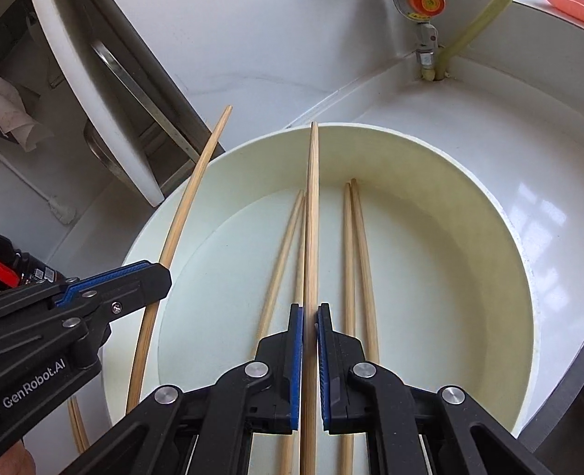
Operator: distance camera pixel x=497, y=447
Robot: About 4.1 centimeters.
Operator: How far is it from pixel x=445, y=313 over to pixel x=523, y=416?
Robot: About 9.1 centimeters.
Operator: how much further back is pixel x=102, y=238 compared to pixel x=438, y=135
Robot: About 16.9 centimeters.
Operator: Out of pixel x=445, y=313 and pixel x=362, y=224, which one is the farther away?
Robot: Pixel x=362, y=224.
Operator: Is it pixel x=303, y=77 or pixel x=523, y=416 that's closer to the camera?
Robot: Pixel x=523, y=416.
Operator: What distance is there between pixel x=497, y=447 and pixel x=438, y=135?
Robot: About 29.3 centimeters.
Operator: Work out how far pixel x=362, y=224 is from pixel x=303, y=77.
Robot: About 17.3 centimeters.
